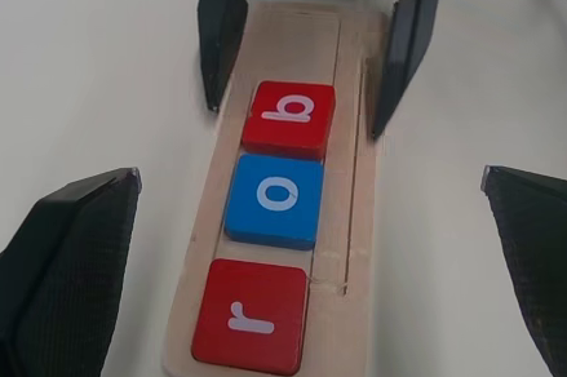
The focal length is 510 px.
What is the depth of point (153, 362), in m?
0.150
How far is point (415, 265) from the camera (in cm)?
16.6
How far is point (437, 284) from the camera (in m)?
0.163
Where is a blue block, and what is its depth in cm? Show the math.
Location: (273, 209)
Edges: (230, 195), (319, 207)
Apparent span = √((319 - 230)² + (207 - 195)²) = 90 px
Actual span ≈ 3.0 cm
Depth = focal length · actual span / apparent span = 510 · 3.0 / 90 = 17.0 cm
